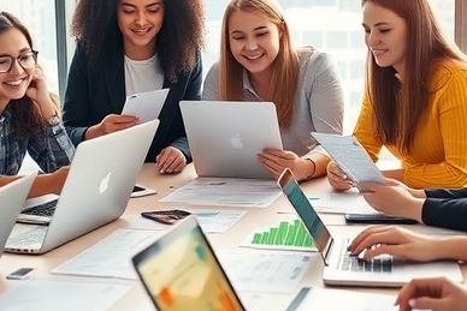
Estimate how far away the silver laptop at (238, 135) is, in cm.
284.4
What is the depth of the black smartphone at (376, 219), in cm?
231.2
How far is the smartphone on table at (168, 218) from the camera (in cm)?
240.5
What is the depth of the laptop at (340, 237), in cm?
190.5
